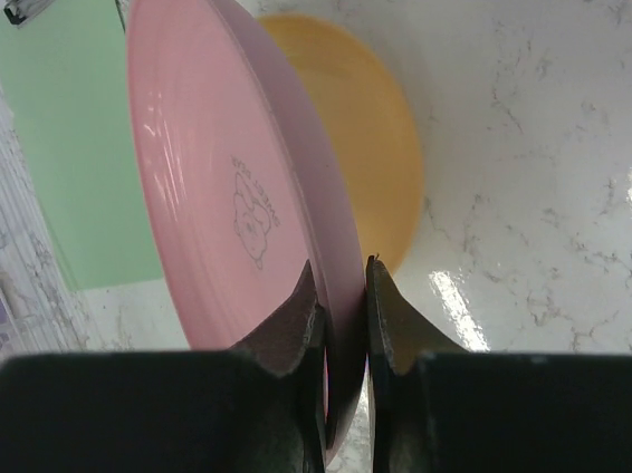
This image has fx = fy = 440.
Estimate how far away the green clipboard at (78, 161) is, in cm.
43.4
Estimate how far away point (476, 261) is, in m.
0.262
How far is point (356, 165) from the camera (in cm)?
28.3
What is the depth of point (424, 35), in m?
0.251
